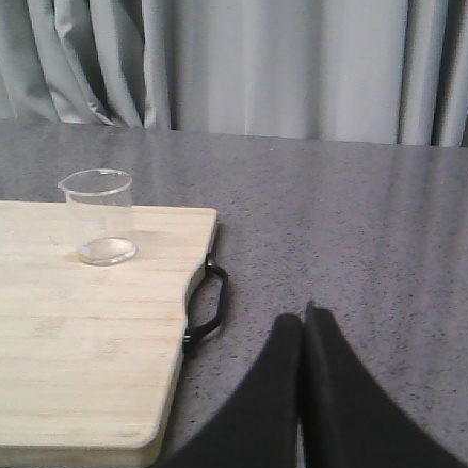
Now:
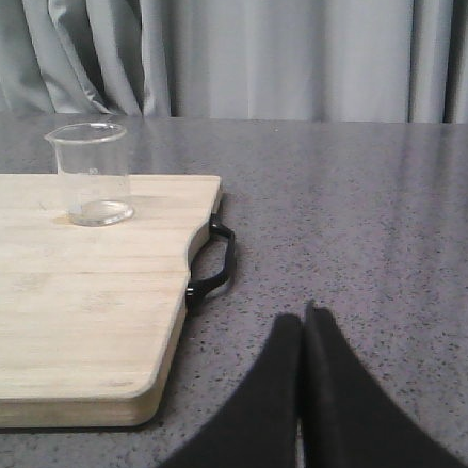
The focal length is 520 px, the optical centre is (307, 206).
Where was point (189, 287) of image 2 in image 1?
[186, 334]
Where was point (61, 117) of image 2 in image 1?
[65, 127]
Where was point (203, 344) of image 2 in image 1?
[197, 389]
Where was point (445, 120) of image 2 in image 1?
[432, 143]
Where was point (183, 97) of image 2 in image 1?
[183, 110]
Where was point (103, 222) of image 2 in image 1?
[110, 261]
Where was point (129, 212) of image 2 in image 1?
[133, 251]
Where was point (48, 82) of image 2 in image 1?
[53, 93]
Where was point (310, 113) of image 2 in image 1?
[305, 131]
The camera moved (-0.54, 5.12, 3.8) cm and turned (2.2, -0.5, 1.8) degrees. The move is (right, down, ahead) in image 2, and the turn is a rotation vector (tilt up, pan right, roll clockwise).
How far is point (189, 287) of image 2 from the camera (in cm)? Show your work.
In image 1: (186, 334)
Lens distortion: small
With the camera's turn undone = (186, 334) rotated by (-2.2, 0.5, -1.8) degrees = (194, 359)
Disparity in y = 359 − 287 = 72 px
Pixels from centre = 359 − 206 = 153 px
Depth = (focal length × move down − pixels from centre × move ahead) / disparity = (520 × 5.12 − 153 × 3.8) / 72 = (2662.4 − 581.4) / 72 = 2081 / 72 = 28.9 cm
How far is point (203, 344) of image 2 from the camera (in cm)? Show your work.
In image 1: (197, 389)
Lens distortion: small
With the camera's turn undone = (197, 389) rotated by (-2.2, 0.5, -1.8) degrees = (206, 415)
Disparity in y = 415 − 344 = 71 px
Pixels from centre = 415 − 206 = 209 px
Depth = (focal length × move down − pixels from centre × move ahead) / disparity = (520 × 5.12 − 209 × 3.8) / 71 = (2662.4 − 794.2) / 71 = 1868.2 / 71 = 26.3 cm
